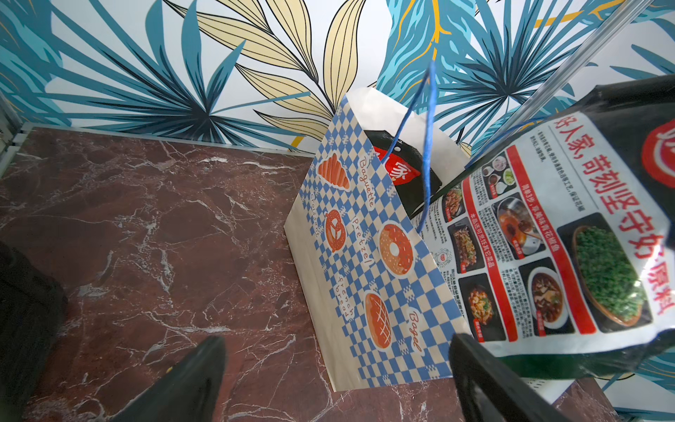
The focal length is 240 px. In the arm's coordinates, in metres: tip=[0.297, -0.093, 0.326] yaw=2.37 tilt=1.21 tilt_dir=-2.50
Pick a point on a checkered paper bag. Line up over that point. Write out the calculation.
Checkered paper bag: pixel (387, 318)
Where the gripper would land: (246, 400)
Offset right in the image ≈ 0.106 m
Offset up in the image ≈ 0.056 m
Image right, in the arm's axes = (cos(yaw), sin(yaw)) = (cos(2.37), sin(2.37)) = (-0.717, 0.697)
Image up, in the arm's axes = (-sin(yaw), cos(yaw)) = (-0.697, -0.717)
Move = offset right × image right + offset up × image up = 0.106 × (-0.717, 0.697) + 0.056 × (-0.697, -0.717) = (-0.115, 0.034) m
Target = tip + move = (0.297, -0.093) + (-0.115, 0.034) = (0.182, -0.059) m
Length of the move = √((-0.115)² + 0.034²) = 0.120 m
Lined up before moving (within 0.02 m)? 0.120 ≥ 0.02, so no
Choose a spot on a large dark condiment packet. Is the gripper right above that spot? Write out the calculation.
Large dark condiment packet: pixel (404, 163)
Where the gripper would land: (246, 400)
Offset right in the image ≈ 0.135 m
Offset up in the image ≈ 0.248 m
Image right, in the arm's axes = (cos(yaw), sin(yaw)) = (cos(2.37), sin(2.37)) = (-0.717, 0.697)
Image up, in the arm's axes = (-sin(yaw), cos(yaw)) = (-0.697, -0.717)
Move = offset right × image right + offset up × image up = 0.135 × (-0.717, 0.697) + 0.248 × (-0.697, -0.717) = (-0.270, -0.084) m
Target = tip + move = (0.297, -0.093) + (-0.270, -0.084) = (0.027, -0.177) m
Length of the move = √((-0.270)² + (-0.084)²) = 0.283 m
Lined up (within 0.02 m)? 0.283 ≥ 0.02, so no
